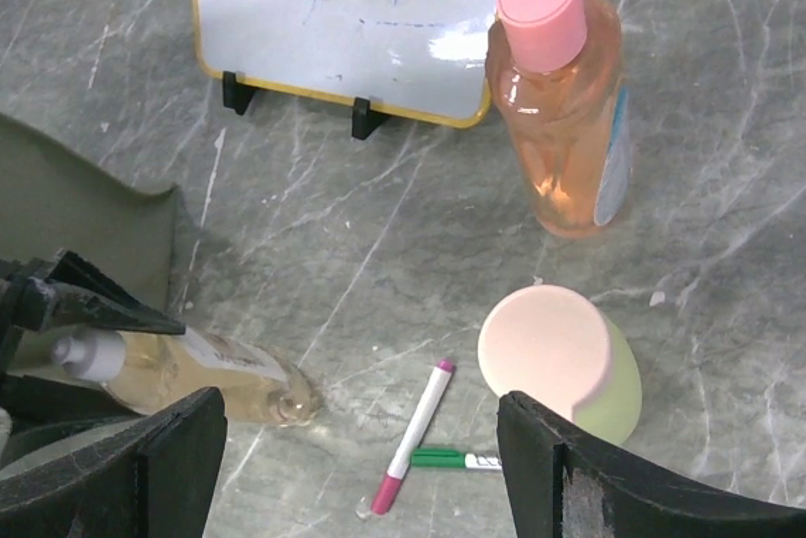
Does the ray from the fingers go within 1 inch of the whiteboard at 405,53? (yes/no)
no
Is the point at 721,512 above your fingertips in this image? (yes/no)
No.
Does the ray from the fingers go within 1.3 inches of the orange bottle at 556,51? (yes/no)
no
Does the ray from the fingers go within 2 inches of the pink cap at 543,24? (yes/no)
no
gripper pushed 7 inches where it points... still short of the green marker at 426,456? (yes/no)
no
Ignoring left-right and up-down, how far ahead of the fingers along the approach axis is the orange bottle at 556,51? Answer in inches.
Along the tool axis, the orange bottle at 556,51 sits beyond the tool tip by 5.5 inches.
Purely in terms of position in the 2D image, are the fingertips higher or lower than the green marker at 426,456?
The fingertips are higher in the 2D image.
